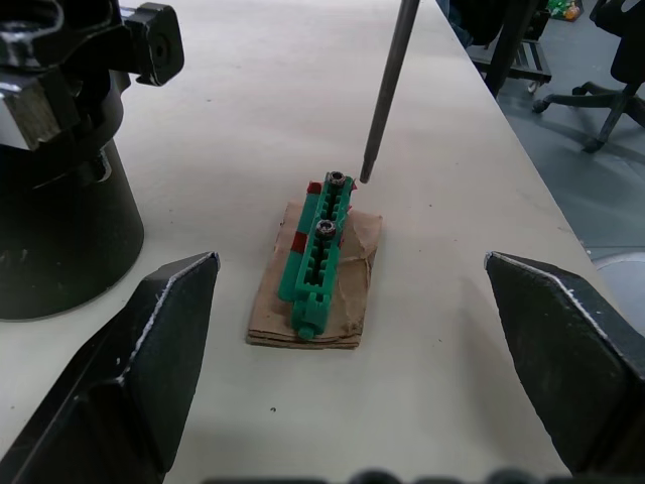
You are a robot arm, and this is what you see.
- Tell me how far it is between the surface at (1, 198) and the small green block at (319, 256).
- The surface at (1, 198) and the small green block at (319, 256) are 6.4 centimeters apart.
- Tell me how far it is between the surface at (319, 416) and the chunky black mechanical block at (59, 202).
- The surface at (319, 416) and the chunky black mechanical block at (59, 202) are 6.9 centimeters apart.
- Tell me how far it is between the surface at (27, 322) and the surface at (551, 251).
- The surface at (27, 322) and the surface at (551, 251) are 14.5 centimeters apart.
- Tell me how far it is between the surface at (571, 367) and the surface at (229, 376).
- The surface at (571, 367) and the surface at (229, 376) are 6.7 centimeters apart.
